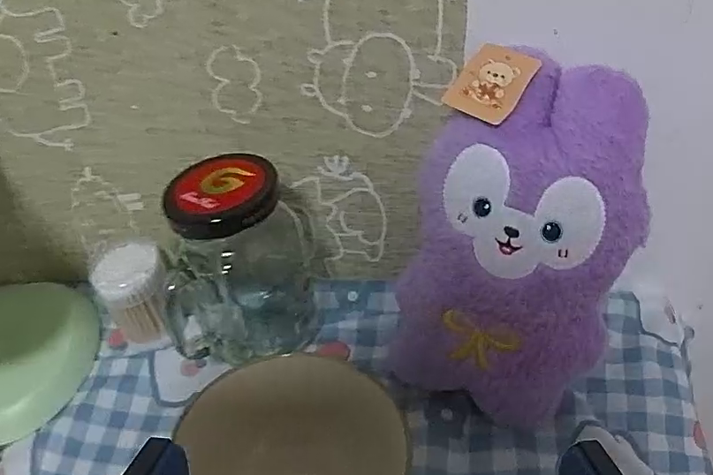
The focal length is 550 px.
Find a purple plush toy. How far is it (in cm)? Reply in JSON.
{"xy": [535, 215], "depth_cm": 27.1}
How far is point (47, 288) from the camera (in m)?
0.43
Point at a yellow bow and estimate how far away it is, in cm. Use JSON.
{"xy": [496, 338], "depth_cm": 29.8}
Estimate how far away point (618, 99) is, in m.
0.26
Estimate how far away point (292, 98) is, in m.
0.33
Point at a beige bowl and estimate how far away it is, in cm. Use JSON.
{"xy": [295, 446], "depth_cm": 30.4}
